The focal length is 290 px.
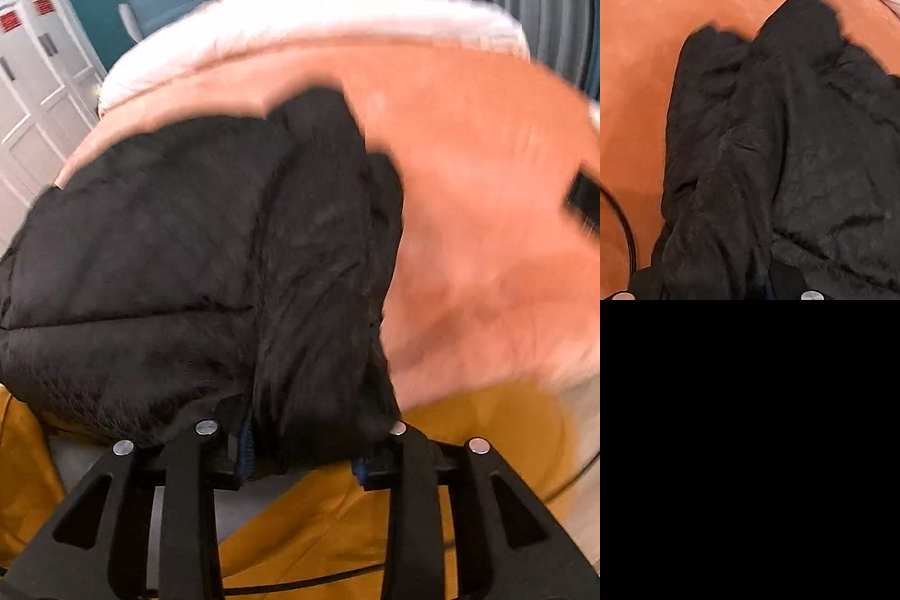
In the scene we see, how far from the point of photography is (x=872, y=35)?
60.9cm

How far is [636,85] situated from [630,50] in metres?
0.044

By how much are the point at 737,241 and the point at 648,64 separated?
0.682 ft

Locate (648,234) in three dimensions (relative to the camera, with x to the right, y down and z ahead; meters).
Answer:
(-0.067, 0.056, 0.181)

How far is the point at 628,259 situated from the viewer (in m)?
0.167

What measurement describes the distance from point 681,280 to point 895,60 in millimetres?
682

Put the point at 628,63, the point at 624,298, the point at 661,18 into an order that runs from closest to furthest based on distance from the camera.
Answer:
the point at 624,298 → the point at 628,63 → the point at 661,18

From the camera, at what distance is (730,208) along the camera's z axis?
106 mm

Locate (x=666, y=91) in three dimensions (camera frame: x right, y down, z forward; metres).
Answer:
(-0.071, -0.051, 0.244)

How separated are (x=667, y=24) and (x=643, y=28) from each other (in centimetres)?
3.0

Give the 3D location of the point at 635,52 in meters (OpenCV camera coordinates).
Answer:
(-0.104, -0.092, 0.250)

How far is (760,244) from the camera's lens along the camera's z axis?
99 mm

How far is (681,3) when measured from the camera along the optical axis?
0.320 m

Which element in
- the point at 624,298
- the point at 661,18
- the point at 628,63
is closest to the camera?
the point at 624,298

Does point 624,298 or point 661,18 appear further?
point 661,18

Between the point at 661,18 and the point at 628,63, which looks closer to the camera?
the point at 628,63

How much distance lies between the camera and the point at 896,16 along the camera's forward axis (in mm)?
909

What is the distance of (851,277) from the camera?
18.1cm

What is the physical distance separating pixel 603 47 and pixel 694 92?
0.106 m

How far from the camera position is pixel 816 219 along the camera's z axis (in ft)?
0.627

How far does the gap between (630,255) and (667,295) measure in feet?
0.342

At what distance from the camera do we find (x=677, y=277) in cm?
8.5

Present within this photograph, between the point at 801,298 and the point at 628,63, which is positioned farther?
the point at 628,63
